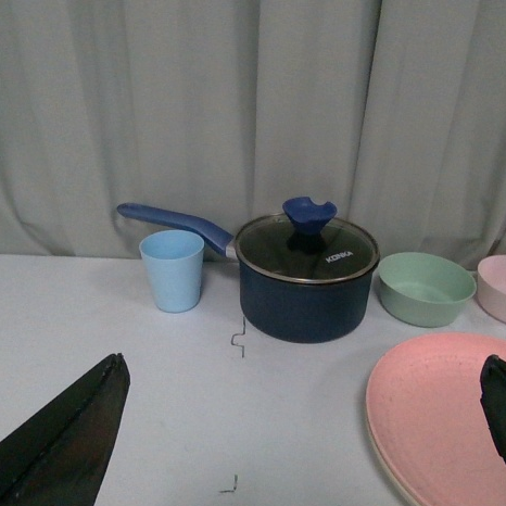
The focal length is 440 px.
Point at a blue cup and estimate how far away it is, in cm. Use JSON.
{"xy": [167, 270], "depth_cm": 49.8}
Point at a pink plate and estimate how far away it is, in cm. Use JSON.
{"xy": [428, 426], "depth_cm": 39.1}
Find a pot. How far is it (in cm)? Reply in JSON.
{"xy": [323, 293], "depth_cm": 45.5}
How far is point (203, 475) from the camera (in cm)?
35.4
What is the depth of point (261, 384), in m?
0.44
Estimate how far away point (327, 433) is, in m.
0.39
